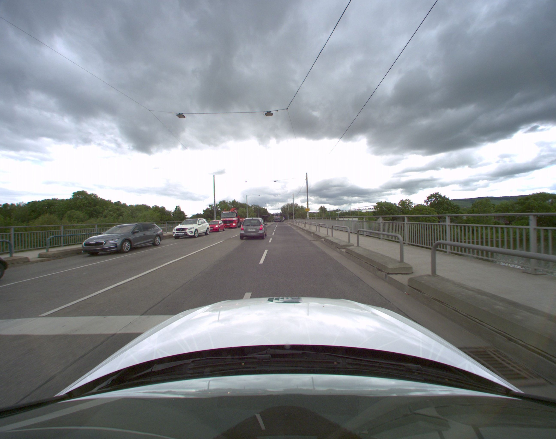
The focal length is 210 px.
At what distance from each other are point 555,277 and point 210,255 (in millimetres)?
9725

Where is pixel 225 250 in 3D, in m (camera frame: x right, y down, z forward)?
(-2.78, 1.55, 10.21)

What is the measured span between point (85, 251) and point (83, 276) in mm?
4975

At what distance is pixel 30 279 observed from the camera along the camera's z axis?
5914mm

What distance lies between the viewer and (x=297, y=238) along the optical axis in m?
15.4

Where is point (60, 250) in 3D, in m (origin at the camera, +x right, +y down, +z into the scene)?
(-10.60, 1.54, 9.97)

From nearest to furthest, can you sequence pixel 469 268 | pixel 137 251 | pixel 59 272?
pixel 469 268, pixel 59 272, pixel 137 251

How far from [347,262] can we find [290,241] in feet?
22.0

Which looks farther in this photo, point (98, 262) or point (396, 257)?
point (98, 262)

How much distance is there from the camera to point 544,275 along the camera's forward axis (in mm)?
4388

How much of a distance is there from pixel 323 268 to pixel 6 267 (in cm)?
923

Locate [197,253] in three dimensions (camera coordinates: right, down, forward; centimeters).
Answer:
(-377, 156, 928)

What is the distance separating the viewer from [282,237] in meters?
16.7

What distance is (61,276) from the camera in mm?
6149

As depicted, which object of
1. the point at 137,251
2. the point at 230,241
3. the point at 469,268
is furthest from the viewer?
the point at 230,241

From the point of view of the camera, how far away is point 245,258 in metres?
8.13

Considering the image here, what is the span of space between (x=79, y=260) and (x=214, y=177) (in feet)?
122

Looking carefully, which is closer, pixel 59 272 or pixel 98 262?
pixel 59 272

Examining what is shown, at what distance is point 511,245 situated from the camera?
5.01m

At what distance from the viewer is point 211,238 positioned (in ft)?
58.1

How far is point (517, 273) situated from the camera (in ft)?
15.2

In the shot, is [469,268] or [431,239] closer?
[469,268]

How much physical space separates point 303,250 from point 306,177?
36.3 meters
